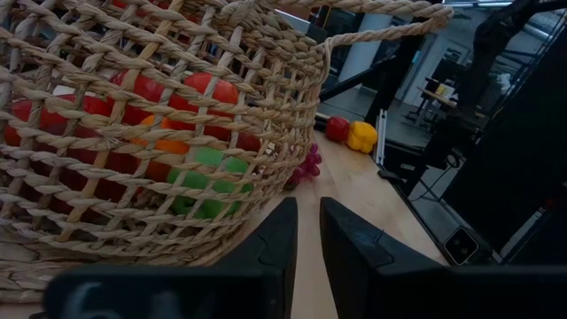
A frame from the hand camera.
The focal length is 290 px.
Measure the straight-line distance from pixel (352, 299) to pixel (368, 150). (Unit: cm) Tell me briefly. Pixel (352, 299) and pixel (368, 150) are 68.0 cm apart.
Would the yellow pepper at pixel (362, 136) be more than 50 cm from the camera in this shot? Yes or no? Yes
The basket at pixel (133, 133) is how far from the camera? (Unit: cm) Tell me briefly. The range from the camera to the basket at pixel (133, 133) is 17.8 cm.
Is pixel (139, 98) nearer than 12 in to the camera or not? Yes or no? Yes
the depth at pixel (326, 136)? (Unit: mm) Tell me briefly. Pixel (326, 136) has a depth from the camera of 730 mm.
